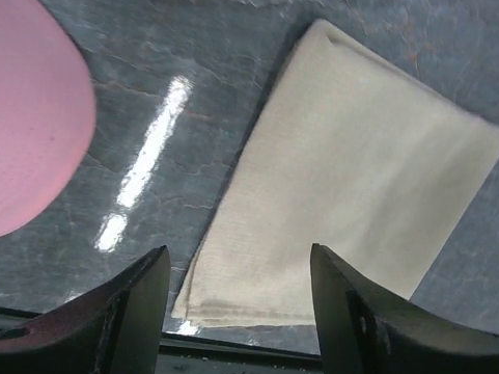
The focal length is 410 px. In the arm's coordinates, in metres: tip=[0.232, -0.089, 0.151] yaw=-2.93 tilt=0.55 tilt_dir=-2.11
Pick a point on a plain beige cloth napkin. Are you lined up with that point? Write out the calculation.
Plain beige cloth napkin: at (360, 163)
Where the gripper would land: (155, 139)
Offset right in the image ~ 0.170 m
Offset up in the image ~ -0.043 m
Image right, in the arm's axes = (cos(yaw), sin(yaw)) = (cos(-2.93), sin(-2.93)) = (-0.978, -0.210)
Image up, in the arm's axes = (-sin(yaw), cos(yaw)) = (0.210, -0.978)
Move = offset right * image right + offset up * image up = 0.170 * (-0.978, -0.210) + (-0.043) * (0.210, -0.978) = (-0.175, 0.006) m
New position = tip + move = (0.232, -0.089) + (-0.175, 0.006) = (0.057, -0.083) m
Distance to move = sqrt((-0.175)**2 + 0.006**2) = 0.175 m
Lined up (within 0.02 m)? 0.175 >= 0.02, so no
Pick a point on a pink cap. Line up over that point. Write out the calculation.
Pink cap: at (1, 98)
Where the gripper would land: (155, 139)
Offset right in the image ~ -0.077 m
Offset up in the image ~ 0.042 m
Image right, in the arm's axes = (cos(yaw), sin(yaw)) = (cos(-2.93), sin(-2.93)) = (-0.978, -0.210)
Image up, in the arm's axes = (-sin(yaw), cos(yaw)) = (0.210, -0.978)
Move = offset right * image right + offset up * image up = -0.077 * (-0.978, -0.210) + 0.042 * (0.210, -0.978) = (0.084, -0.025) m
New position = tip + move = (0.232, -0.089) + (0.084, -0.025) = (0.316, -0.114) m
Distance to move = sqrt(0.084**2 + (-0.025)**2) = 0.088 m
Lined up before the move (within 0.02 m)? 0.088 >= 0.02, so no
